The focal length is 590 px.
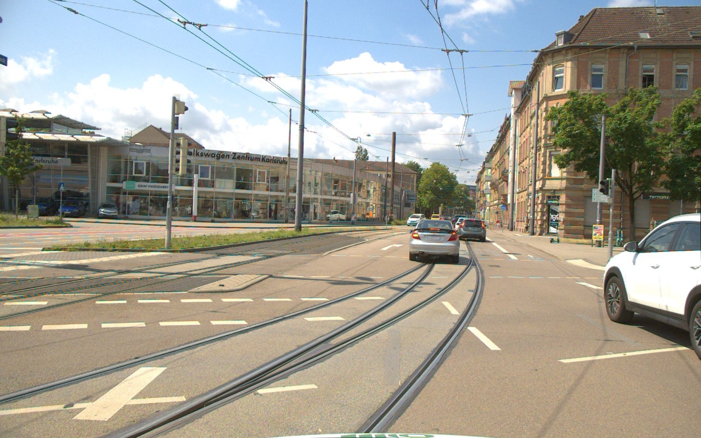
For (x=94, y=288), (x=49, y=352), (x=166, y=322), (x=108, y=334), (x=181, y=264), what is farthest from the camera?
(x=181, y=264)

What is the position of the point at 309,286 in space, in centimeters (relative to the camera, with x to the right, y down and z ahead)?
(-94, 136, 1181)

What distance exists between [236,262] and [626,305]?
10172 millimetres

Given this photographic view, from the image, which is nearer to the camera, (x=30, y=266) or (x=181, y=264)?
(x=30, y=266)

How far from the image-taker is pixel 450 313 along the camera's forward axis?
9.23 m

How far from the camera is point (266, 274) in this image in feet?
42.1

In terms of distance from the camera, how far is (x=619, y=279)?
935cm

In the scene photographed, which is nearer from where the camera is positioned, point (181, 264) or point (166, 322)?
point (166, 322)

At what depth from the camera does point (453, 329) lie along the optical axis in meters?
8.01

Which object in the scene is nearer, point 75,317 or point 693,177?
point 75,317

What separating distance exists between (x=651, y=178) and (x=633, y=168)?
138 centimetres

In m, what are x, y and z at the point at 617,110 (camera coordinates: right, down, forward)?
(16.94, -6.47, 38.20)

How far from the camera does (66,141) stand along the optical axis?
5646 centimetres

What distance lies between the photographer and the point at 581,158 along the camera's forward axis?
43.4 meters

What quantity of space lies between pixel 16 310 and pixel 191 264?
7063mm

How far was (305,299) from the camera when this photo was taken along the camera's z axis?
10083mm

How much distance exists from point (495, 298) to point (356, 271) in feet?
15.6

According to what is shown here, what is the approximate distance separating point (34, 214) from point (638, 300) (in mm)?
42273

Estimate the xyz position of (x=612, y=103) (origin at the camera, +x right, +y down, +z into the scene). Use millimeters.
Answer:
(18103, -7589, 41735)

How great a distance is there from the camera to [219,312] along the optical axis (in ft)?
28.6

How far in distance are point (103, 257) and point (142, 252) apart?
1679mm

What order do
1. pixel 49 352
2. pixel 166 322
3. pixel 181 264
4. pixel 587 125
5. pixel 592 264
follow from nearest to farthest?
pixel 49 352 < pixel 166 322 < pixel 181 264 < pixel 592 264 < pixel 587 125

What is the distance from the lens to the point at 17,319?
25.4 ft
